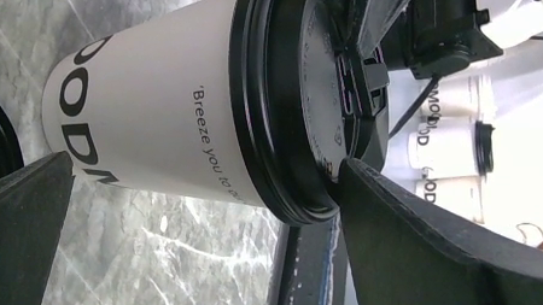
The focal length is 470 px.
Prompt: How far is the lid located at x=297, y=125 from my fingertips?
Response: 3.7 centimetres

Prompt: In the left-right direction, how far is the white paper cup located at x=176, y=105 from the fingers?
Response: left: 0.7 centimetres

Prompt: how far ahead along the gripper direction is the white paper cup located at x=176, y=105
Response: 1.3 centimetres

